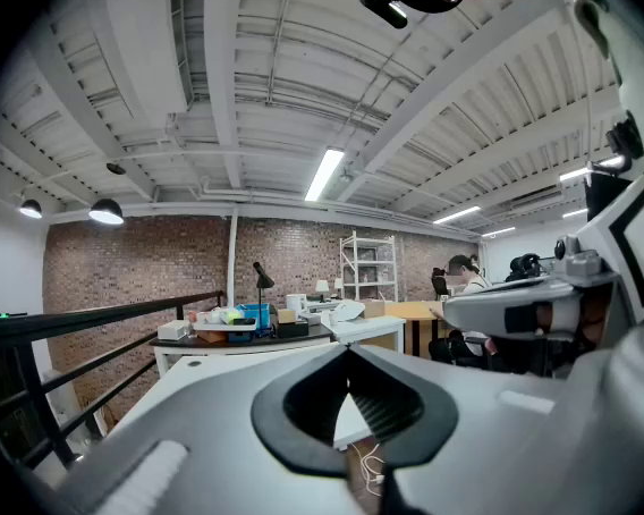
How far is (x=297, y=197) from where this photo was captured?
290.0 centimetres

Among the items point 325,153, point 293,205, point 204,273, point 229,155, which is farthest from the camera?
point 293,205

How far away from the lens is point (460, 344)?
3.117 feet

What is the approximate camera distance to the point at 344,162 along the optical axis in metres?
2.519

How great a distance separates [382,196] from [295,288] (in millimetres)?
2720

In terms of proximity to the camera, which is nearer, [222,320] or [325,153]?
[222,320]

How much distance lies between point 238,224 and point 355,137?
2446 millimetres

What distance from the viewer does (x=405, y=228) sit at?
13.665 ft

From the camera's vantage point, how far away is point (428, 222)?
384.2 cm

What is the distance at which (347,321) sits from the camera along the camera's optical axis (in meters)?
1.314

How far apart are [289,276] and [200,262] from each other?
1643 millimetres

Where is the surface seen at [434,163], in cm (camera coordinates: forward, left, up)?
(229.2, -183.6, 158.7)

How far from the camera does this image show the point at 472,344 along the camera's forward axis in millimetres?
846

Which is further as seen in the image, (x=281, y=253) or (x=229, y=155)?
(x=281, y=253)

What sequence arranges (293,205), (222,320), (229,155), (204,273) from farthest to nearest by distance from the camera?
1. (293,205)
2. (204,273)
3. (229,155)
4. (222,320)

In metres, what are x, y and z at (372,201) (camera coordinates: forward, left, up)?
(3.782, -1.159, 1.323)

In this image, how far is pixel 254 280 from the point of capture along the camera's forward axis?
299.2 cm

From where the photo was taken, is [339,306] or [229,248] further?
[229,248]

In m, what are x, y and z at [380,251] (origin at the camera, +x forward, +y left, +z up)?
(3.769, -1.333, 0.148)

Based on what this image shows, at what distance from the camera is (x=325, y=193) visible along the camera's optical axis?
345.9 cm

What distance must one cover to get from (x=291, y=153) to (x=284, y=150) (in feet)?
0.435

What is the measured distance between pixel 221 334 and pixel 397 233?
4.222 meters

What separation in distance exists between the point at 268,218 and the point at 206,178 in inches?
50.99
